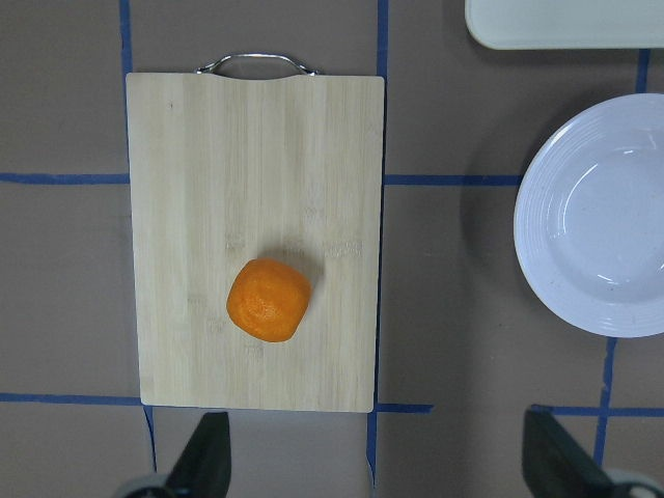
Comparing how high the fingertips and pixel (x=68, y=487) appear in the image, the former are higher.
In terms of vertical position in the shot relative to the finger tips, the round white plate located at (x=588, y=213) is further up.
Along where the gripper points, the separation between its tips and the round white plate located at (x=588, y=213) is 31.1cm.
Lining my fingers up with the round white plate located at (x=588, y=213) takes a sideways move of 22.9cm to the right.
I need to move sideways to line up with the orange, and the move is 6.9cm to the left.
